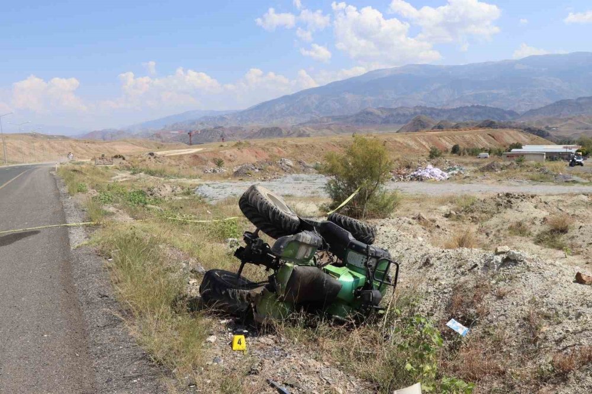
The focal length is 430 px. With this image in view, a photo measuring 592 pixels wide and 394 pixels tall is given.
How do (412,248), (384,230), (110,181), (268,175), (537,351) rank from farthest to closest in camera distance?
(268,175) > (110,181) > (384,230) > (412,248) > (537,351)

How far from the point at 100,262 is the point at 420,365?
4.80 m

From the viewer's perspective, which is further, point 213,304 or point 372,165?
point 372,165

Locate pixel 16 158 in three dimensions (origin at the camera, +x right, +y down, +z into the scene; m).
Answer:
(-47.00, -6.51, 72.56)

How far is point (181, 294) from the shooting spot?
212 inches

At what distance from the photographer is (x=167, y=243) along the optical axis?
7.78 meters

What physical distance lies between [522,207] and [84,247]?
43.6 ft

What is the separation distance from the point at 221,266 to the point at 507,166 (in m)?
33.2

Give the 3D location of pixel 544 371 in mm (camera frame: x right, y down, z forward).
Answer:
(2414, 1696, 4188)

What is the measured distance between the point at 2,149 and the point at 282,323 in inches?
3526

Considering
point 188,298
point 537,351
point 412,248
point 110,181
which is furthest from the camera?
point 110,181

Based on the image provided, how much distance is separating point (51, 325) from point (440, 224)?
10781 millimetres

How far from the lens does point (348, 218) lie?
254 inches

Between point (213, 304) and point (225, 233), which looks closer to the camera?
point (213, 304)

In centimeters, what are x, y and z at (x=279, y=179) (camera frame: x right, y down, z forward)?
(-136, -141, 3481)

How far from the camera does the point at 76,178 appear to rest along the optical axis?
22031mm

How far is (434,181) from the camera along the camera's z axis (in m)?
30.2

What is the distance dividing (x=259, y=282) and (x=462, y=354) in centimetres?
251

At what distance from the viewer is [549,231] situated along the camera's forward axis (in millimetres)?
11195

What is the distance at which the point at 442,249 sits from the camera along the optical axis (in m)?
8.22

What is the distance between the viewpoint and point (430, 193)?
23734mm

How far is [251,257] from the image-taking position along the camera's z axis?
5125mm

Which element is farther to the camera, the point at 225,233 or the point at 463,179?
the point at 463,179
